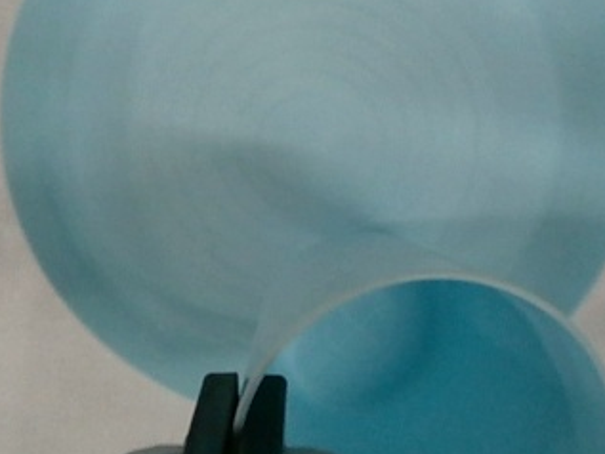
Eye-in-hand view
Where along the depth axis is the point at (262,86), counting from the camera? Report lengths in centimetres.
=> 22.1 cm, roughly.
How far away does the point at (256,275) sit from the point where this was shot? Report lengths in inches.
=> It's roughly 9.7 in from the lens.
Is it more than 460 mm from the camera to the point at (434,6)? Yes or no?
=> No.
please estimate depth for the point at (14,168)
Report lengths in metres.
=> 0.226 m from the camera.
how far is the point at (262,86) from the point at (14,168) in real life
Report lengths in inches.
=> They're about 3.2 in apart.
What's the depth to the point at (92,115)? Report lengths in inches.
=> 9.0 in.
